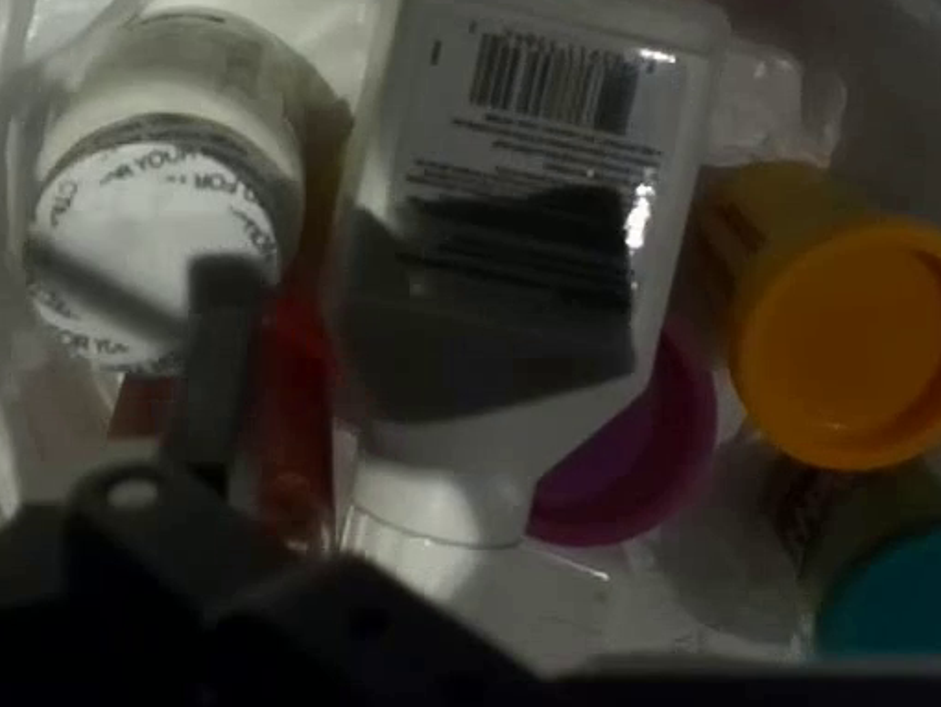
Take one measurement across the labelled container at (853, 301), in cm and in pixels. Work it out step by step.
True span ≈ 4.9 cm
Edges: (770, 441), (888, 213)
Span in pixels = √((888 - 770)² + (441 - 213)²) = 257 px
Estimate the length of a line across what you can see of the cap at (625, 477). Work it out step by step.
True span ≈ 4.4 cm
Edges: (569, 545), (709, 376)
Span in pixels = √((709 - 569)² + (545 - 376)²) = 219 px
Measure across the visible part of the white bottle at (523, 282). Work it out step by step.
True span ≈ 5.1 cm
Edges: (334, 238), (663, 315)
Span in pixels = √((663 - 334)² + (315 - 238)²) = 338 px
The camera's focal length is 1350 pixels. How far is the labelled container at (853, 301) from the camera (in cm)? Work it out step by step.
Depth = focal length · true span / span in pixels = 1350 · 4.9 / 257 = 25.7 cm
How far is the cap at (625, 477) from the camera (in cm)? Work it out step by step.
Depth = focal length · true span / span in pixels = 1350 · 4.4 / 219 = 27.1 cm
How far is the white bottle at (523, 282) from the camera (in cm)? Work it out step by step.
Depth = focal length · true span / span in pixels = 1350 · 5.1 / 338 = 20.4 cm
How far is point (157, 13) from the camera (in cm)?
27.5
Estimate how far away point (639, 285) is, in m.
0.203
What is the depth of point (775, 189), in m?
0.283
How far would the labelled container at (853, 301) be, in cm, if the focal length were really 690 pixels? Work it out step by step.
Depth = focal length · true span / span in pixels = 690 · 4.9 / 257 = 13.2 cm
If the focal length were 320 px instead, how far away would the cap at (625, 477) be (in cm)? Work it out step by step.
Depth = focal length · true span / span in pixels = 320 · 4.4 / 219 = 6.4 cm
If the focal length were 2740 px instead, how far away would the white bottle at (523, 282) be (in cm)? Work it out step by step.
Depth = focal length · true span / span in pixels = 2740 · 5.1 / 338 = 41.3 cm
